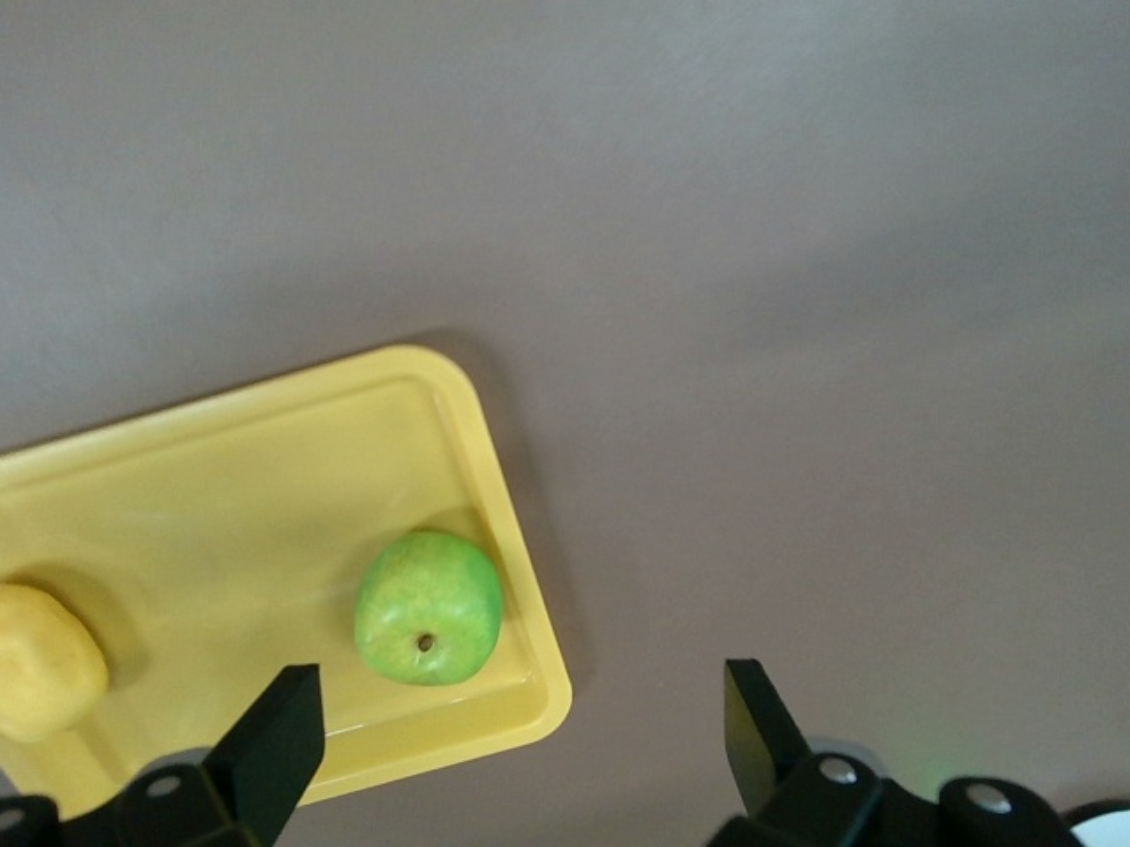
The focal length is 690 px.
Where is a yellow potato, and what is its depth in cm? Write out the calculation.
Position in the image: (53, 666)
Edges: (53, 599), (53, 733)
Size in the image = 733 - 599 = 134 px
True size ≈ 7.1 cm
Distance = focal length × true size / size in the image = 690 × 7.1 / 134 = 36.6 cm
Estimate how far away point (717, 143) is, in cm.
34.3
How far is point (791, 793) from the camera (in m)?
0.101
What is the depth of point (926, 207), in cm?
36.3
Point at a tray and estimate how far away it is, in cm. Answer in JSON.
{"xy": [209, 530], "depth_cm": 38.6}
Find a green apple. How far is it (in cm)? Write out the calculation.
Position in the image: (429, 599)
Edges: (429, 532), (429, 683)
Size in the image = 683 - 532 = 151 px
True size ≈ 7.9 cm
Distance = focal length × true size / size in the image = 690 × 7.9 / 151 = 36.1 cm
